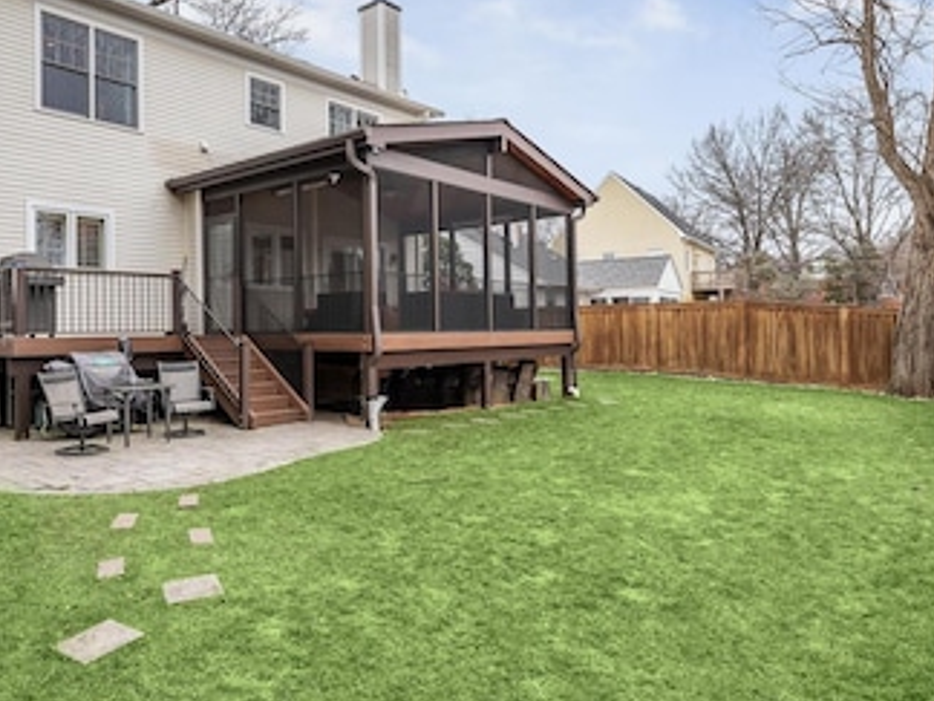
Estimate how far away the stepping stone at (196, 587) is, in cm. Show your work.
Edge pixels: (162, 594), (221, 584)
Physical size ≈ 33.6 cm
Size in the image = sqrt((221 - 162)^2 + (594 - 584)^2) = 60 px
Focal length ≈ 790 px
Depth = focal length * physical size / size in the image = 790 * 33.6 / 60 = 442.4 cm
